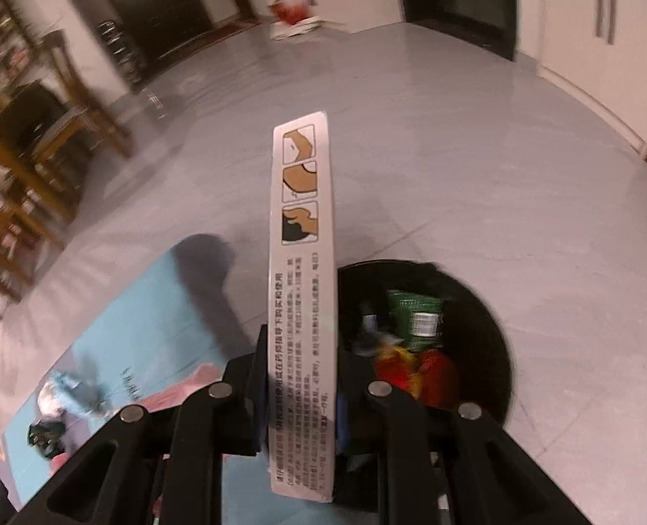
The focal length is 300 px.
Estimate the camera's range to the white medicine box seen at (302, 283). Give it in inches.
3.6

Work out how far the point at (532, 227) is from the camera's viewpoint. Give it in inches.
24.9

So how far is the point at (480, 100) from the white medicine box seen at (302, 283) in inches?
48.5

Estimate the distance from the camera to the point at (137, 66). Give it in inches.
91.4

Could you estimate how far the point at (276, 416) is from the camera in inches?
3.4

